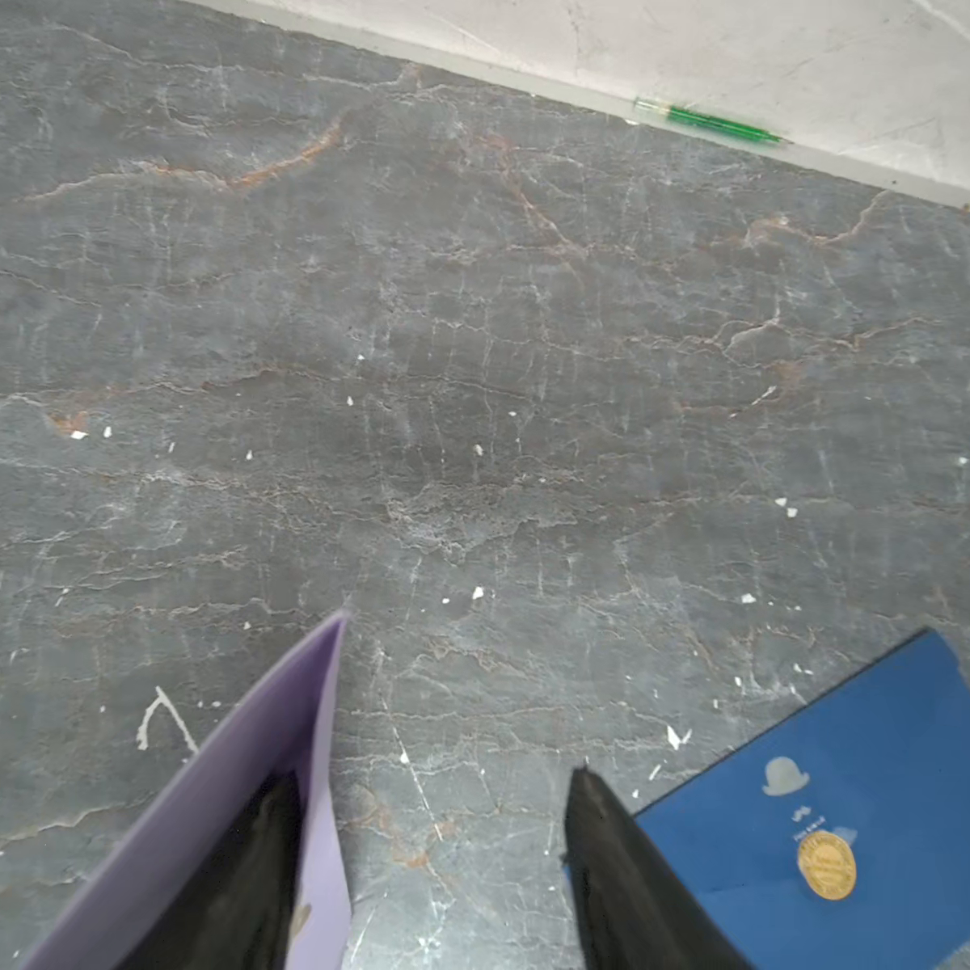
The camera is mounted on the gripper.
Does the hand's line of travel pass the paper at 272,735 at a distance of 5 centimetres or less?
Yes.
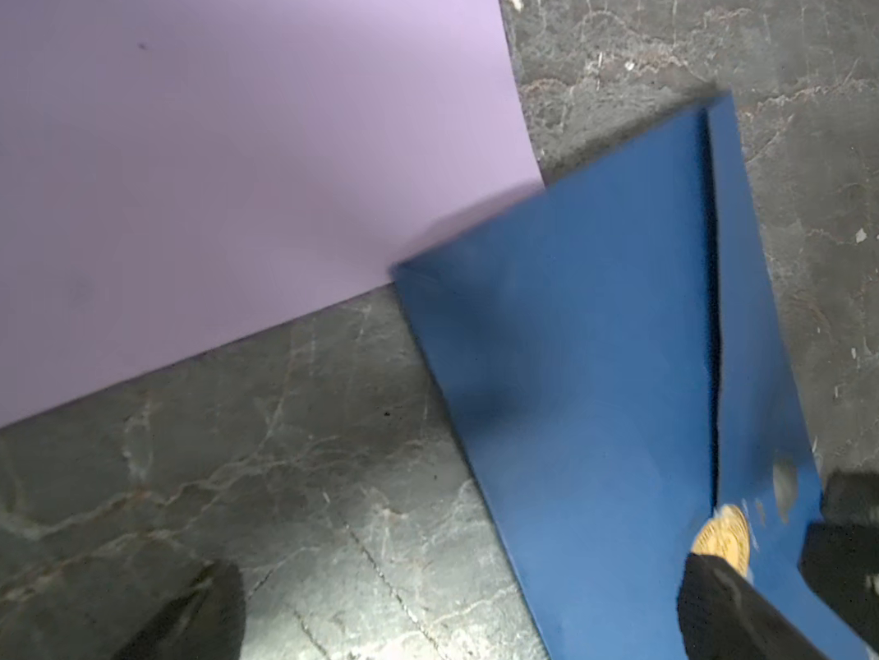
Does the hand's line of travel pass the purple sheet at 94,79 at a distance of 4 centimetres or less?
No.
